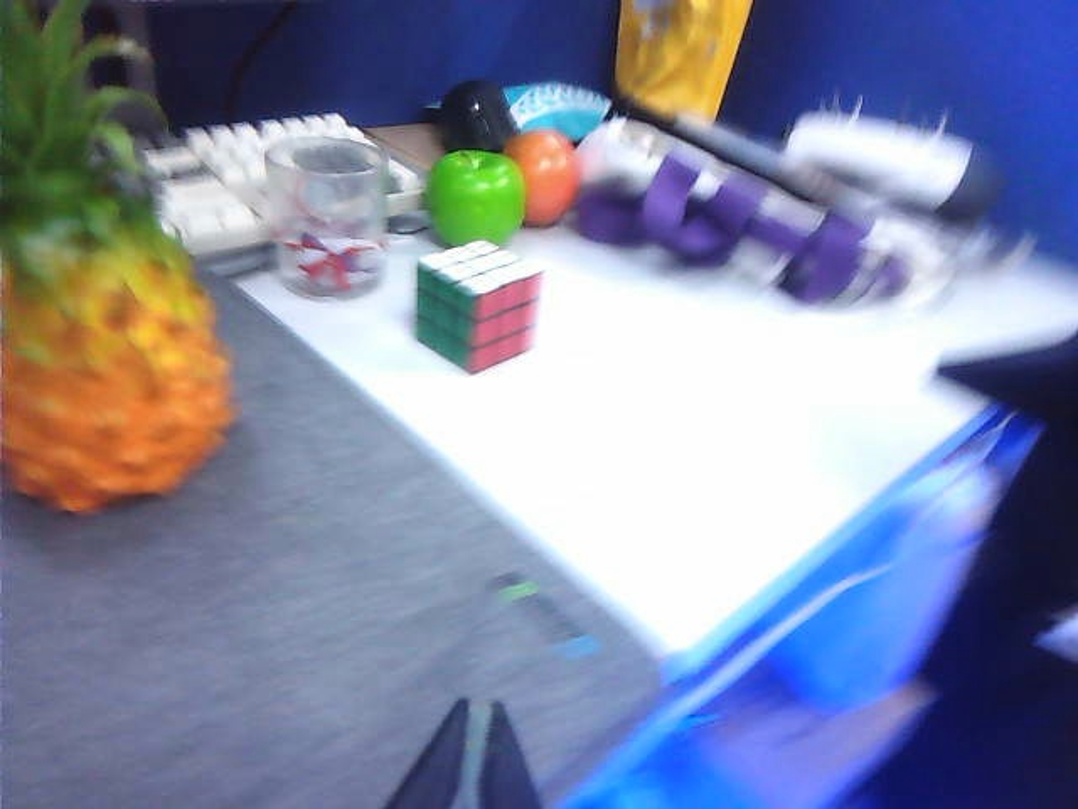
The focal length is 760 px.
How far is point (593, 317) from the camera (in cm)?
54.9
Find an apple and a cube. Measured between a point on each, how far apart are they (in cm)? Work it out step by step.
Apple: at (474, 186), depth ~ 57.8 cm
Cube: at (477, 294), depth ~ 44.0 cm
Offset in the image plane ~ 10.3 cm
Depth offset = 57.8 - 44.0 = 13.8 cm
Distance = sqrt(offset in the image plane**2 + depth offset**2) = sqrt(10.3**2 + 13.8**2) = 17.2 cm
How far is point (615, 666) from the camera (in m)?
0.27
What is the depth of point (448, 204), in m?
0.58
